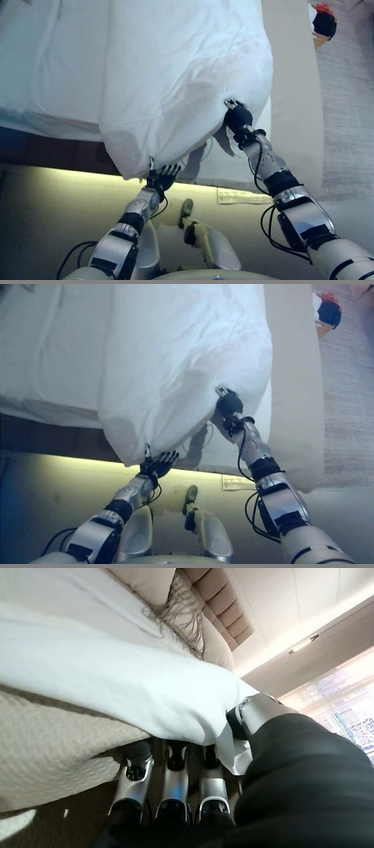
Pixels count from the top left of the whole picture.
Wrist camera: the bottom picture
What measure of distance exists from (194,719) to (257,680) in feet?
10.68

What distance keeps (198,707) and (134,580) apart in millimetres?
1095

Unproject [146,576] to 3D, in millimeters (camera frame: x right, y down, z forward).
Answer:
(-188, -621, 1028)

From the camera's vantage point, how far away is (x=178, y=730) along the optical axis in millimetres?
98

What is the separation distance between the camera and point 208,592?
1545mm

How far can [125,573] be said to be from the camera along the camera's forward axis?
0.95 metres

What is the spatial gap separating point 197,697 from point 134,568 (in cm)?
108.9

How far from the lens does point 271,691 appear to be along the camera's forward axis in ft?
10.67

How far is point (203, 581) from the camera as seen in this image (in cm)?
146.5

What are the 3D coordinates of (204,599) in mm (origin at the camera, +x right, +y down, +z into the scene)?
(132, -800, 1581)

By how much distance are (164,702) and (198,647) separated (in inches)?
53.66

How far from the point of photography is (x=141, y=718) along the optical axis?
0.310ft

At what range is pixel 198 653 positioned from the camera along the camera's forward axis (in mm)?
1418

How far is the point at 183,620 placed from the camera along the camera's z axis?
1224mm

